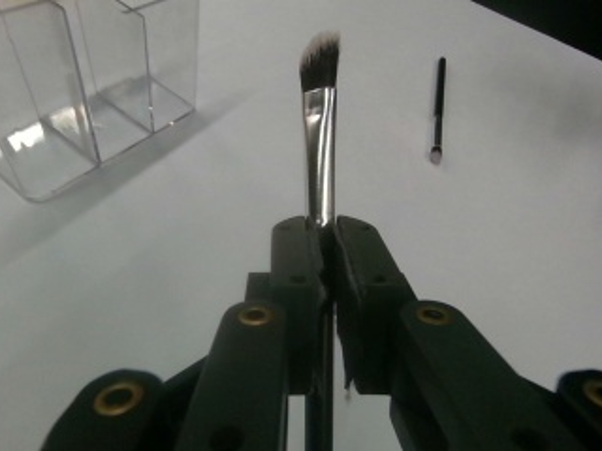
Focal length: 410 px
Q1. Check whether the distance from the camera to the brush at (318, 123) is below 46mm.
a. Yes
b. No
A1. b

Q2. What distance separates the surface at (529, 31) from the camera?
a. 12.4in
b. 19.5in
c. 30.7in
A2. b

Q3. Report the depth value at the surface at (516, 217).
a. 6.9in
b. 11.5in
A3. b

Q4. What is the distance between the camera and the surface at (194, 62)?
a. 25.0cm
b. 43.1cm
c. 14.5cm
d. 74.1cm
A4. a

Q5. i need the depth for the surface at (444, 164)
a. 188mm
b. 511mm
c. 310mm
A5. c

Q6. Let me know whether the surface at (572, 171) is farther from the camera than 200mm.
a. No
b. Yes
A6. b

